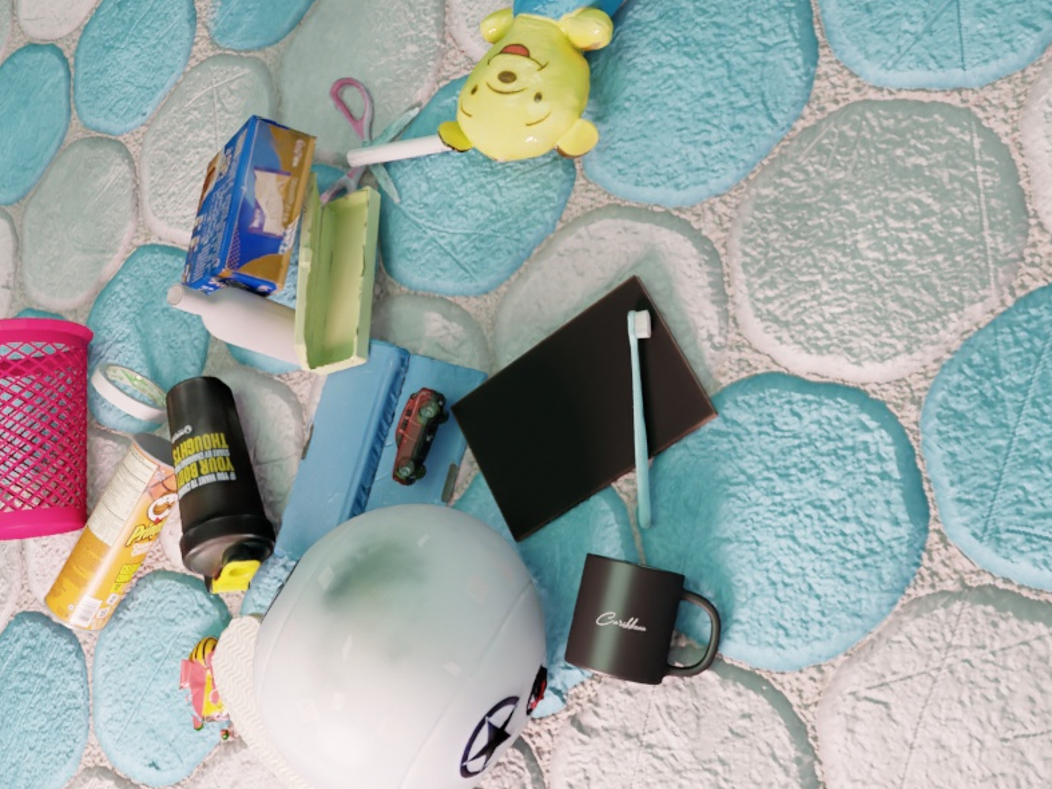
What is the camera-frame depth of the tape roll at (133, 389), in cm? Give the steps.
Opposite edges: (90, 374), (166, 412)
Actual span parallel to the image plane ≈ 9.3 cm
Span in the image = sqrt((166 - 90)^2 + (412 - 374)^2) = 85 px
Focal length ≈ 1230 px
Distance = focal length * actual span / span in the image = 1230 * 9.3 / 85 = 134.6 cm
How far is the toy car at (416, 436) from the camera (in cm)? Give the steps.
Opposite edges: (434, 390), (397, 482)
Actual span parallel to the image plane ≈ 9.0 cm
Span in the image = sqrt((434 - 397)^2 + (482 - 390)^2) = 99 px
Distance = focal length * actual span / span in the image = 1230 * 9.0 / 99 = 111.8 cm
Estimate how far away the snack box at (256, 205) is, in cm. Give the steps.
Opposite edges: (252, 115), (211, 293)
Actual span parallel to the image plane ≈ 18.3 cm
Span in the image = sqrt((252 - 211)^2 + (293 - 115)^2) = 183 px
Distance = focal length * actual span / span in the image = 1230 * 18.3 / 183 = 123.0 cm
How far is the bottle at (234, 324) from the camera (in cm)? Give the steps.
Opposite edges: (167, 294), (294, 336)
Actual span parallel to the image plane ≈ 12.9 cm
Span in the image = sqrt((294 - 167)^2 + (336 - 294)^2) = 134 px
Distance = focal length * actual span / span in the image = 1230 * 12.9 / 134 = 118.4 cm
